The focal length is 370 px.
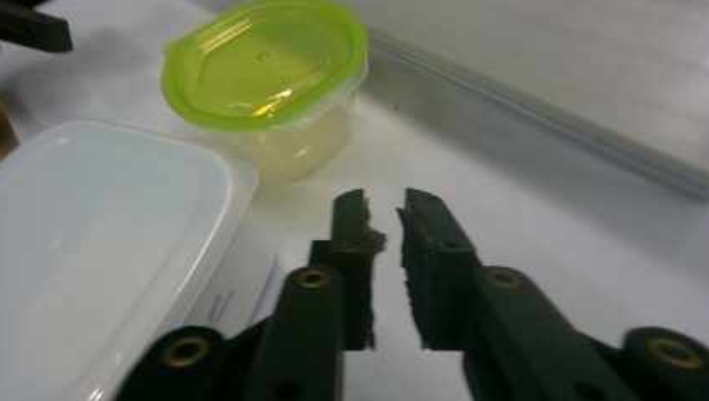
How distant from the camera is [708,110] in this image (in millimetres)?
184

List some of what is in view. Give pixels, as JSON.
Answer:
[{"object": "white-lidded container", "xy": [236, 305]}]

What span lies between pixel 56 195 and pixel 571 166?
0.244m

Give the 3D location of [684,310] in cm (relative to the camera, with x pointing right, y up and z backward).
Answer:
(13.7, -4.6, -15.3)

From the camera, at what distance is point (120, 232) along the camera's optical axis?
13.9 centimetres

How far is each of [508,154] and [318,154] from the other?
109 mm

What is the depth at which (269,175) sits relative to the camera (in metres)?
0.221

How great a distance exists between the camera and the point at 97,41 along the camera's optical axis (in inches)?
13.00

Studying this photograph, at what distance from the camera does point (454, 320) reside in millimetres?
77

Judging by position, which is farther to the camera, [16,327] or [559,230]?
[559,230]

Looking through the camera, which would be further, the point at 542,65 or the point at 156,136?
the point at 542,65

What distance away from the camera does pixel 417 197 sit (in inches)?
4.13

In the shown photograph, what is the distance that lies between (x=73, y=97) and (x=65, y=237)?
0.686 ft

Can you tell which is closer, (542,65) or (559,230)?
(559,230)

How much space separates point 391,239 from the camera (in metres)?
0.187

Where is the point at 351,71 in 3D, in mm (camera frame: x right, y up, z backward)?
(-2, 61, -173)

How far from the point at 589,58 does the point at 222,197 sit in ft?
0.719

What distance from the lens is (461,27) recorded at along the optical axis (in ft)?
0.804
